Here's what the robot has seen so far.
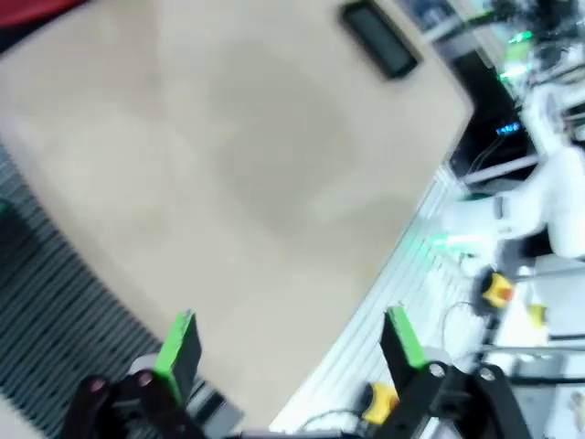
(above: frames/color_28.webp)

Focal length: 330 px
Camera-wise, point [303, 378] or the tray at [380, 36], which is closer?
Point [303, 378]
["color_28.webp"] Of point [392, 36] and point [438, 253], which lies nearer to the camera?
Point [392, 36]
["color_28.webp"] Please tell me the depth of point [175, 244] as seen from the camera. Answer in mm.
353 mm
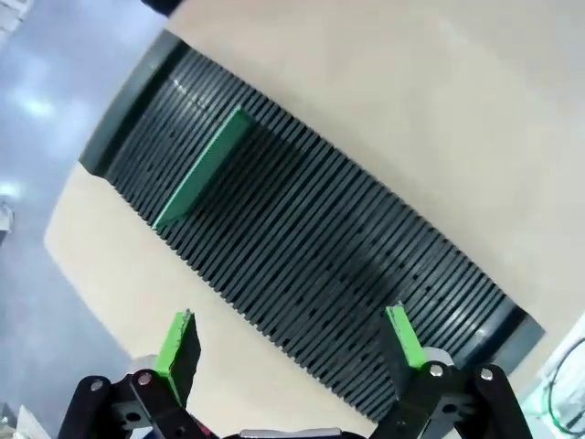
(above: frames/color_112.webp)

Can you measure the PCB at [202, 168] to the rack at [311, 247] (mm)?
116 mm
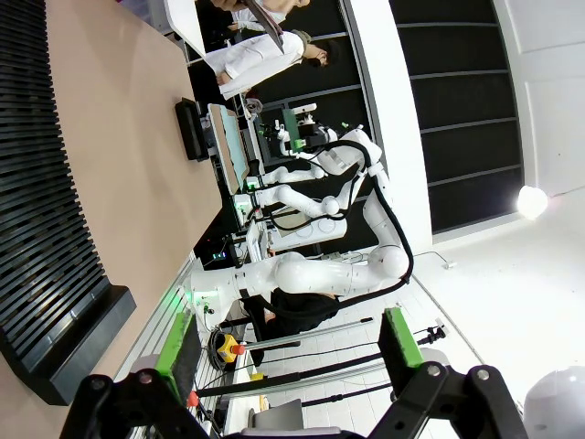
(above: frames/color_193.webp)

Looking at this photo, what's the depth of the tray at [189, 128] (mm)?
852 mm
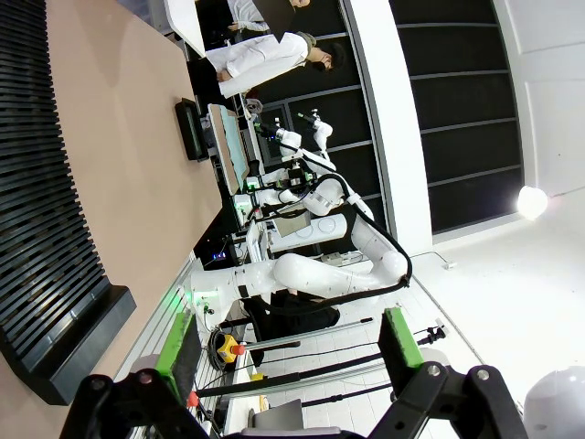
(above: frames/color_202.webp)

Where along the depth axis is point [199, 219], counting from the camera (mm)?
862 mm
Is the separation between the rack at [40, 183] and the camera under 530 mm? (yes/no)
Yes
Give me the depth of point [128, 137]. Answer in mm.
527 mm
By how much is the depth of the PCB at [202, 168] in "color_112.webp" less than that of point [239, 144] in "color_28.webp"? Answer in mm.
149 mm
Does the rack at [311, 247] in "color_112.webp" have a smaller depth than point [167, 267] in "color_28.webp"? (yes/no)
Yes
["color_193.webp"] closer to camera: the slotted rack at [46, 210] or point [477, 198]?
The slotted rack at [46, 210]
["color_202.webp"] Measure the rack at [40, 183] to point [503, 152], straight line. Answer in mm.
6414 mm
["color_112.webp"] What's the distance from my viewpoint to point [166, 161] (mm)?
319 mm
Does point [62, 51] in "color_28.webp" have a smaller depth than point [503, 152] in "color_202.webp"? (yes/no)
Yes
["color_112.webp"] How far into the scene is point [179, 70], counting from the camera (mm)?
313 mm
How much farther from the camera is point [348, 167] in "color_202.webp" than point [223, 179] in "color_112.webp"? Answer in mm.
4830 mm
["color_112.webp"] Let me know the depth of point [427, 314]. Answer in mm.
268 mm
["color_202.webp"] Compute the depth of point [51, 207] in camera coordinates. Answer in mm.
270 mm
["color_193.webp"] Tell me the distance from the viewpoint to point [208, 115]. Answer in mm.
1974 mm
